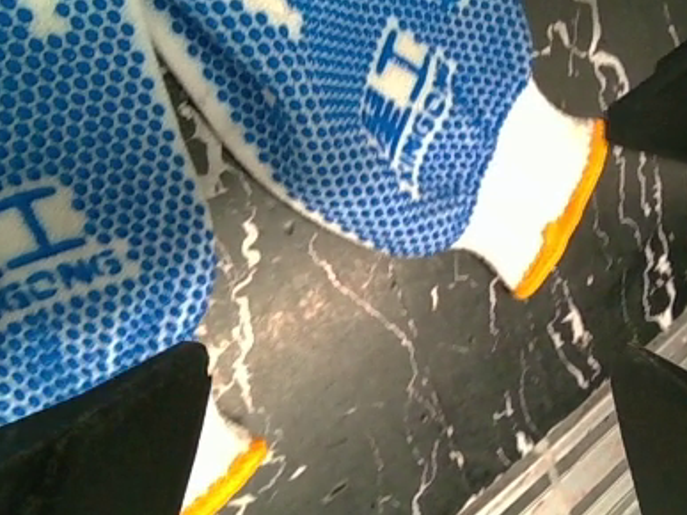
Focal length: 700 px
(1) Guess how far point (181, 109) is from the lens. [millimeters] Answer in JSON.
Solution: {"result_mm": 198}
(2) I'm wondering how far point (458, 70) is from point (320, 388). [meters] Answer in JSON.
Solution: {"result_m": 0.118}
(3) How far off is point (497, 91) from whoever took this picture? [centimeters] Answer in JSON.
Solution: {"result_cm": 24.2}
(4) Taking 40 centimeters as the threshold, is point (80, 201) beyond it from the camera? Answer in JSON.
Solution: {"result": false}
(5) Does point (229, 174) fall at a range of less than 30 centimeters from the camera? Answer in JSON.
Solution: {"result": true}
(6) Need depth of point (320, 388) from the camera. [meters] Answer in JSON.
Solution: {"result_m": 0.234}
